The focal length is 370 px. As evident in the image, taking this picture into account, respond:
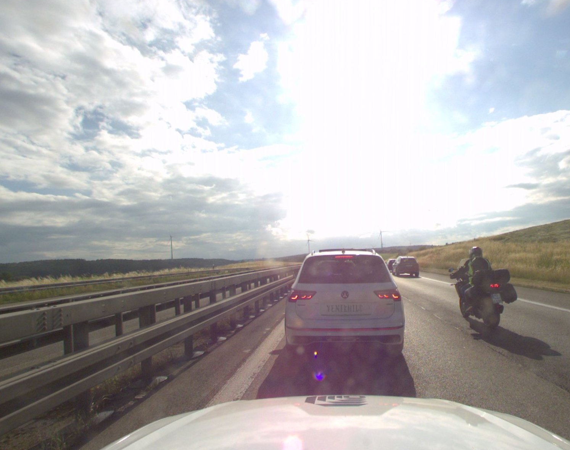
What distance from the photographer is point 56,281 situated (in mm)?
24522

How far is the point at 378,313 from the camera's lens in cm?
493

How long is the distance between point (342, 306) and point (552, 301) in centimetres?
1028

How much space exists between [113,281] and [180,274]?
11442 mm

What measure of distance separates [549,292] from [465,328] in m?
10.3

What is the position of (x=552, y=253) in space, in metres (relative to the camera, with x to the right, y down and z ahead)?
(25.92, 2.66, 32.81)

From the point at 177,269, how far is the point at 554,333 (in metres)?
37.3

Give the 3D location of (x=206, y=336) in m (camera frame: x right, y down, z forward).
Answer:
(-1.68, 2.46, 8.31)

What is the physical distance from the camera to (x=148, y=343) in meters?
4.48

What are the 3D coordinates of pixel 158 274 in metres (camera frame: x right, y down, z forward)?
(-12.43, 5.03, 38.82)

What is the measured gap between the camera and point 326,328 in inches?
196

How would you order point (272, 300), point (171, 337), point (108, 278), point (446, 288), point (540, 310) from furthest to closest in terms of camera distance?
point (108, 278) > point (446, 288) > point (272, 300) > point (540, 310) > point (171, 337)

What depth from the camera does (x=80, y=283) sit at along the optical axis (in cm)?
2496

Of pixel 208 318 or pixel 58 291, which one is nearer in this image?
pixel 208 318

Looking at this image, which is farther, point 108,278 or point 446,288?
point 108,278

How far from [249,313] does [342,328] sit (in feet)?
21.7

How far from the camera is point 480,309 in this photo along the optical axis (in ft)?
23.5

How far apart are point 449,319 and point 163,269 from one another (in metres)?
33.0

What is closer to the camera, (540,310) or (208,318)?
(208,318)

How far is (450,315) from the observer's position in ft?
29.0

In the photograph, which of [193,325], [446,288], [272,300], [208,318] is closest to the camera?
[193,325]

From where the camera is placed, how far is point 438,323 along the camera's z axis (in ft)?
25.9

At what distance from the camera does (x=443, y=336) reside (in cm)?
650
